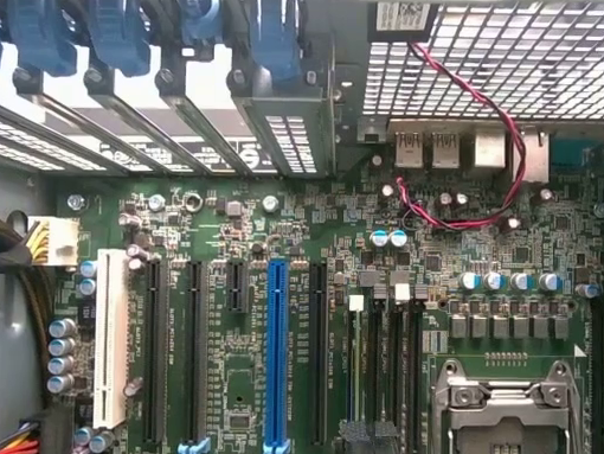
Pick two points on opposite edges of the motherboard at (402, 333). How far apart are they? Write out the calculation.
True size ≈ 26.7 cm
Edges: (71, 356), (591, 320)
Size in pixels = √((591 - 71)² + (356 - 320)²) = 521 px
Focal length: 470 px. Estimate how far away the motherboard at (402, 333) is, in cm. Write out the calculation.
Depth = focal length · true size / size in pixels = 470 · 26.7 / 521 = 24.1 cm
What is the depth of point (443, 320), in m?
0.24
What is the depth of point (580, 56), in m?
0.14
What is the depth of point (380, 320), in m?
0.23
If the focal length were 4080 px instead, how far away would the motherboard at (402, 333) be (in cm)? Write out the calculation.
Depth = focal length · true size / size in pixels = 4080 · 26.7 / 521 = 209.1 cm
